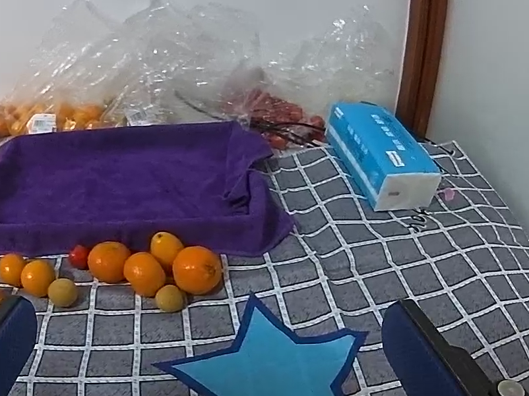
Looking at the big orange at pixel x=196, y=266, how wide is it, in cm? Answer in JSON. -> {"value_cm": 4.3}
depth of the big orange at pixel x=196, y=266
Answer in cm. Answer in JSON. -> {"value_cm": 34.7}
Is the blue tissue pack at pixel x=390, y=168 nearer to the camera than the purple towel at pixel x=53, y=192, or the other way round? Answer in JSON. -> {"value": "blue tissue pack"}
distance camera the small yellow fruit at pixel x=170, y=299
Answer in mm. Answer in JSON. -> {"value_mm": 340}
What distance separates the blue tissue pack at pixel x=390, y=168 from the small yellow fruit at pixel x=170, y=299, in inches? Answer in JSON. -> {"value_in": 10.5}
